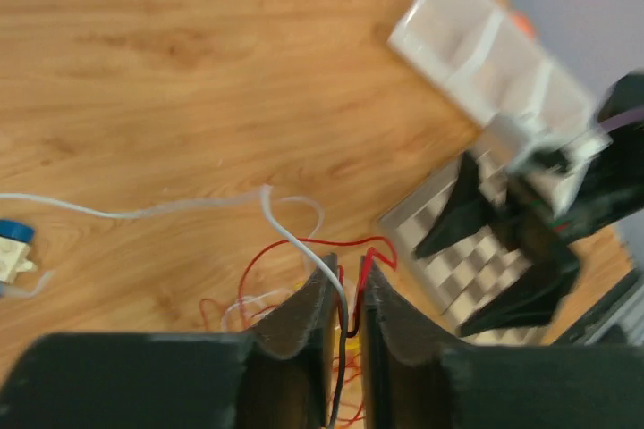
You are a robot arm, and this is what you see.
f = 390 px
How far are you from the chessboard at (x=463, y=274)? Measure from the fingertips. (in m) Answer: 0.402
